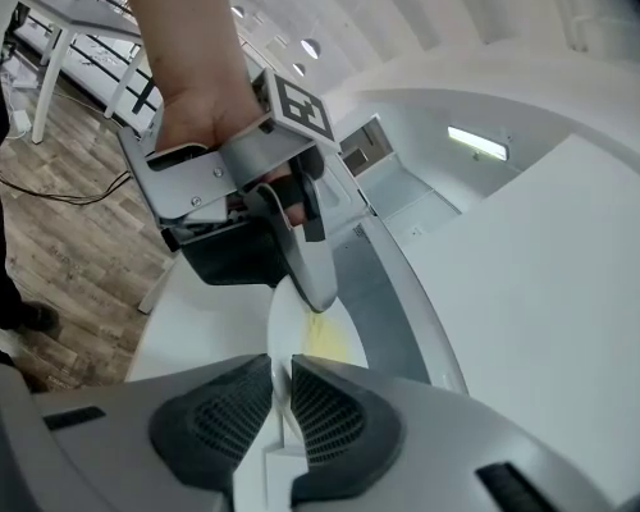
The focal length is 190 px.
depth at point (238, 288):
33.0 cm
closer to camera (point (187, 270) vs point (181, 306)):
point (181, 306)
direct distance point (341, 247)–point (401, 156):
481.5 cm
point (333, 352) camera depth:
14.7 cm
